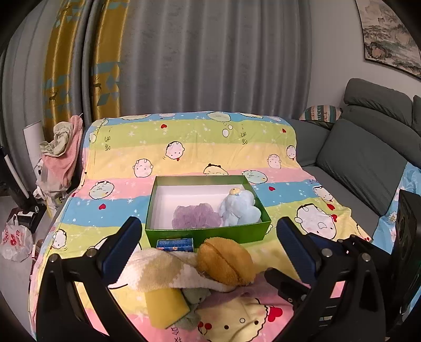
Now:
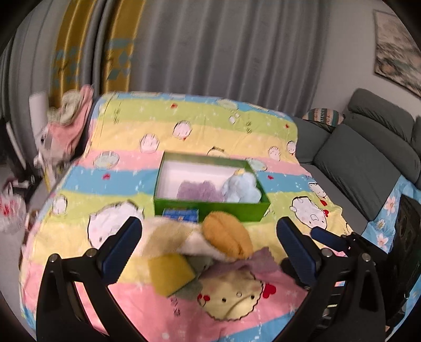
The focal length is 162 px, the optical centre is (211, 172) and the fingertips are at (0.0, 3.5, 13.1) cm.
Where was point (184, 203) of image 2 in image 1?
[178, 232]
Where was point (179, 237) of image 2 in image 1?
[172, 271]
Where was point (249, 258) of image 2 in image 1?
[251, 283]
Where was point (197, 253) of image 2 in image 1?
[191, 285]
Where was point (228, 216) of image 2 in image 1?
[226, 240]
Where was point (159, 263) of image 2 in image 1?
[154, 297]
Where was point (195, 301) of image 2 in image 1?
[196, 330]
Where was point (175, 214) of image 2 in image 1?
[168, 245]
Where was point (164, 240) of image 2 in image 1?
[157, 274]
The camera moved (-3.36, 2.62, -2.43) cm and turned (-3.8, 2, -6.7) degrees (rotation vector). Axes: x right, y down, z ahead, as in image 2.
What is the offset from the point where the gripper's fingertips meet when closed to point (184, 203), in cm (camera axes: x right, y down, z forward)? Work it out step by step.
In image 1: (178, 232)
Lens distortion: too large to triangulate
Depth ~ 32.4 cm
Right of the camera ~ -5.4 cm
Down from the camera ~ 6.4 cm
From the fingertips = (right, down, depth) - fingertips = (-5.4, 6.4, 32.4) - (0.0, 3.5, 13.1) = (-5.4, 2.9, 19.3) cm
Would the fingertips close on that exact spot? no
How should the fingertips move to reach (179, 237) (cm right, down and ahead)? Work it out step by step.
In image 1: (172, 271)
Lens distortion: too large to triangulate
Depth ~ 23.3 cm
Right of the camera ~ -5.0 cm
Down from the camera ~ 10.2 cm
From the fingertips = (right, down, depth) - fingertips = (-5.0, 10.2, 23.3) - (0.0, 3.5, 13.1) = (-5.0, 6.7, 10.2) cm
Would the fingertips close on that exact spot? no
